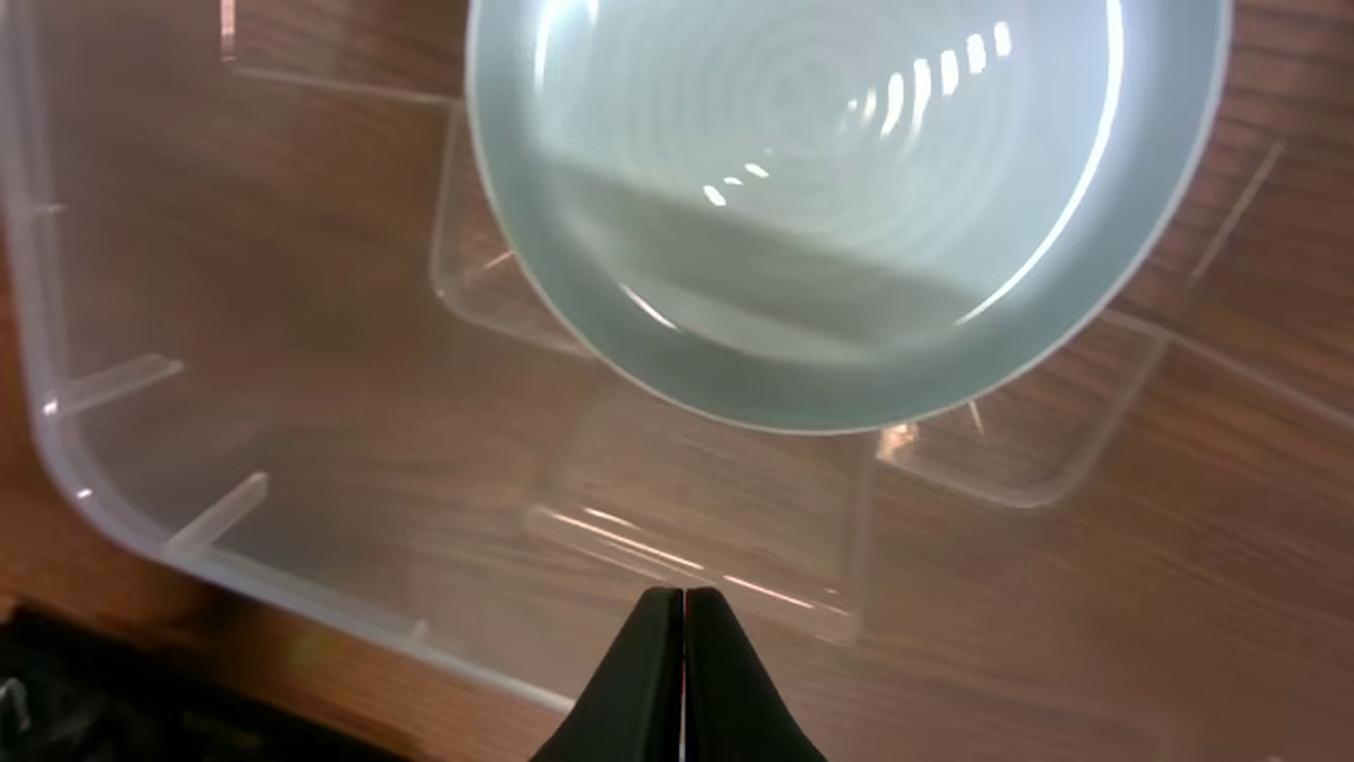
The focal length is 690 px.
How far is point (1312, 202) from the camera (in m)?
0.197
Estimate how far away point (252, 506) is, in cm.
32.9
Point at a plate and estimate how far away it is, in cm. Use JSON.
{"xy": [834, 197], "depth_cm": 20.6}
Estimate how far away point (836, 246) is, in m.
0.211
